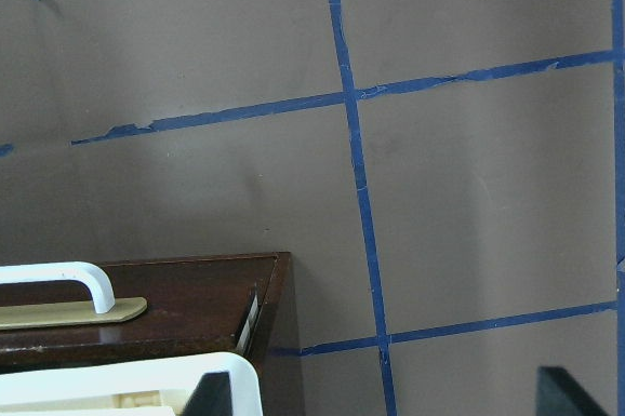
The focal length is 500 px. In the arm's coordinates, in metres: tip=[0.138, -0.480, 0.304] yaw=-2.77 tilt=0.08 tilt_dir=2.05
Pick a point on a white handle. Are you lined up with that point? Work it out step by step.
White handle: pixel (70, 270)
Where the gripper would land: (353, 205)
Offset right in the picture ≈ -0.196 m
Offset up in the picture ≈ -0.018 m
Picture right, in the arm's axes = (cos(yaw), sin(yaw)) = (cos(-2.77), sin(-2.77)) = (-0.932, -0.363)
Picture up, in the arm's axes = (-sin(yaw), cos(yaw)) = (0.363, -0.932)
Move = offset right × picture right + offset up × picture up = -0.196 × (-0.932, -0.363) + (-0.018) × (0.363, -0.932) = (0.176, 0.088) m
New position = tip + move = (0.138, -0.480) + (0.176, 0.088) = (0.314, -0.392) m
Distance to move = √(0.176² + 0.088²) = 0.197 m
Lined up (within 0.02 m)? 0.197 ≥ 0.02, so no
